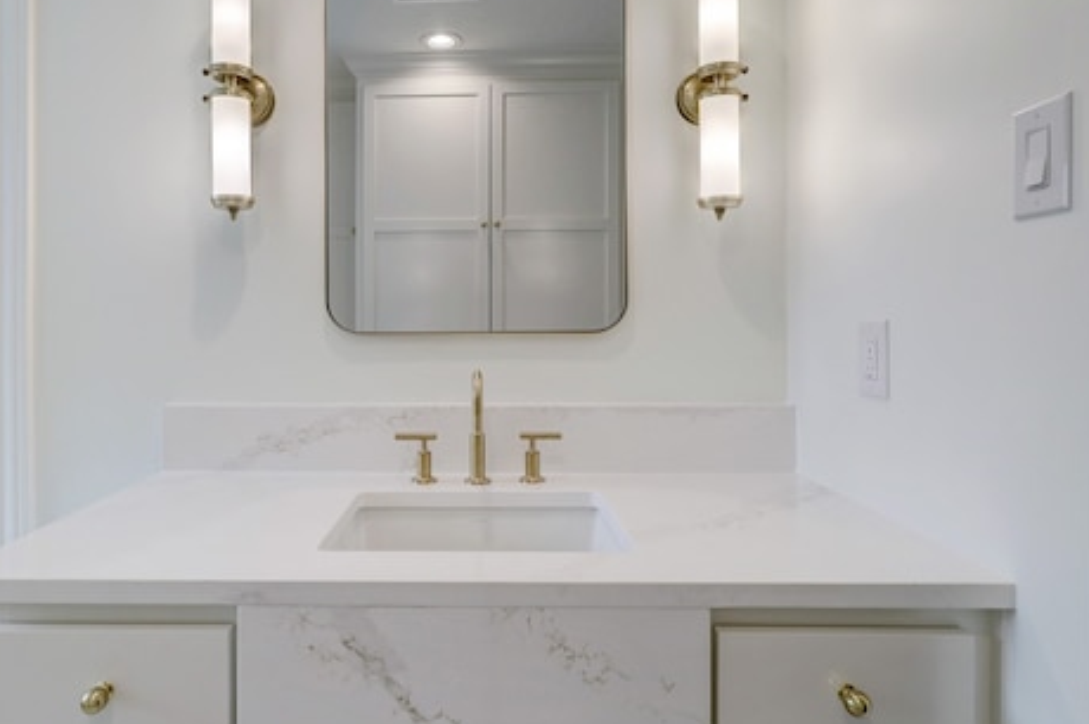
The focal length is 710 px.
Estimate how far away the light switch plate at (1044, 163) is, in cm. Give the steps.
Edges: (1043, 101), (1043, 216)
Physical span ≈ 11.8 cm
Apparent span = 216 - 101 = 115 px
Depth = focal length * physical span / apparent span = 710 * 11.8 / 115 = 72.9 cm
